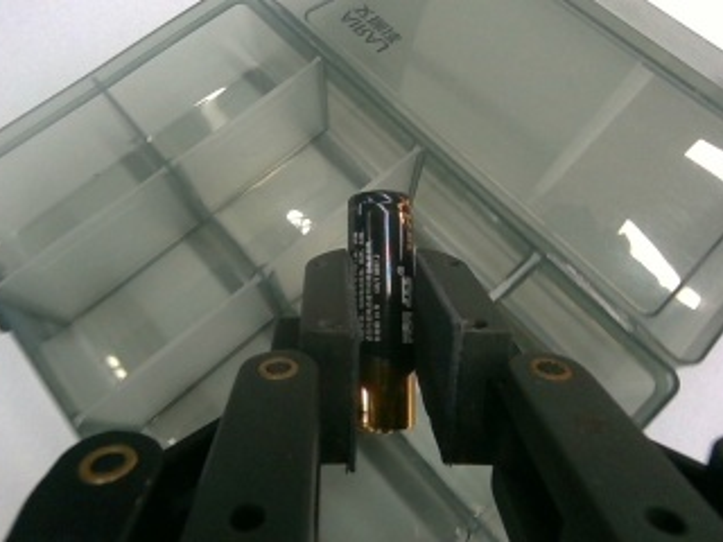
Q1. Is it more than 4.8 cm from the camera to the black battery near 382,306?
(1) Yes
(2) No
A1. (1)

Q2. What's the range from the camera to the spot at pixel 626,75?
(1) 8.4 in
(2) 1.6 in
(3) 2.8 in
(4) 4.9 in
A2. (1)

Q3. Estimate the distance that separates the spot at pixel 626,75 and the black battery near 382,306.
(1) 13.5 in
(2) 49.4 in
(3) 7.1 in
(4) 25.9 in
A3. (3)

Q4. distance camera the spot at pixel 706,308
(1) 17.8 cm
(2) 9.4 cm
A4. (1)

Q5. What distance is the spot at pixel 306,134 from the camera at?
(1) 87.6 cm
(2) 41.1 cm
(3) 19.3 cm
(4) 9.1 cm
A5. (3)

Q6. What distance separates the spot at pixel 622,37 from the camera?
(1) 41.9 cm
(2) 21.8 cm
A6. (2)

